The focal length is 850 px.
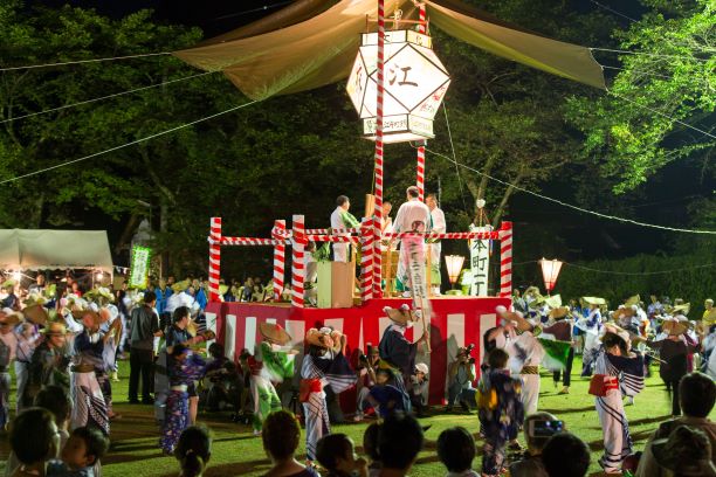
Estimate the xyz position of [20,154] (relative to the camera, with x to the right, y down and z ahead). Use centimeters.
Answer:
(-1220, -302, 3089)

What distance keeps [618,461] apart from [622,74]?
1601 centimetres

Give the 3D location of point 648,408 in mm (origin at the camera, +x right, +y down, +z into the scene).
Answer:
(4683, 2742, 13766)

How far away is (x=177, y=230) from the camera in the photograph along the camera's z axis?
108 feet

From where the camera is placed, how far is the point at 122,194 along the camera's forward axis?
1302 inches

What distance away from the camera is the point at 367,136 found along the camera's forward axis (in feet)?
46.2

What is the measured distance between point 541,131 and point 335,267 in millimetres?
17315

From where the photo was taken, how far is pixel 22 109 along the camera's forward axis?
31.8m

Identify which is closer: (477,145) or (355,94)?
(355,94)

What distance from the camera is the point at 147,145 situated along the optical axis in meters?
33.0

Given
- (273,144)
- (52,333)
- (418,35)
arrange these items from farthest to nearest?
(273,144)
(418,35)
(52,333)

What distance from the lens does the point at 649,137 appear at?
77.9 ft

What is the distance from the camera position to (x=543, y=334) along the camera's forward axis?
56.3 ft

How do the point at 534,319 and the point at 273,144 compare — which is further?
the point at 273,144

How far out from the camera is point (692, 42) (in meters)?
21.9

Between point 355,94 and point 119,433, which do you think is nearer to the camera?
point 119,433

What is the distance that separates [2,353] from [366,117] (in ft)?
22.2

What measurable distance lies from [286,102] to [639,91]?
13977 millimetres

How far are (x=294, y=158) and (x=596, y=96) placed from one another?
1106 centimetres

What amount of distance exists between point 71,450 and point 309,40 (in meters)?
10.5

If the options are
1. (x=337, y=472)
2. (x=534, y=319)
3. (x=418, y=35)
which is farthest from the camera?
(x=534, y=319)

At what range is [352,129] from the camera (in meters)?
30.3

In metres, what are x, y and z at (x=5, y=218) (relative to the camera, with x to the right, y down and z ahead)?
(-13.01, -0.76, 31.52)
